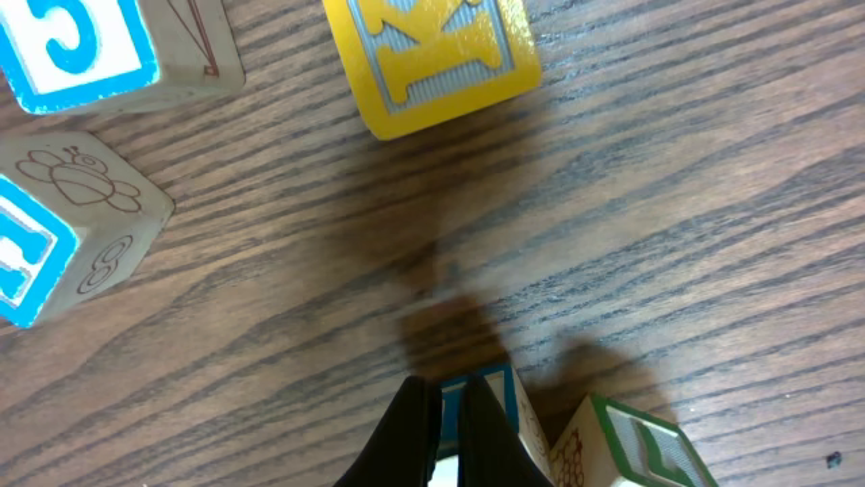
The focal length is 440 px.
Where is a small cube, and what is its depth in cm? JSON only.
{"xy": [85, 211], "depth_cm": 9.3}
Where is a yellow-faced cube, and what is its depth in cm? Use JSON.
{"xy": [439, 56], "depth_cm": 7.1}
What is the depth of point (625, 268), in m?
0.110
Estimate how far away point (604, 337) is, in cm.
11.6
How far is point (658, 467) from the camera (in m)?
0.104
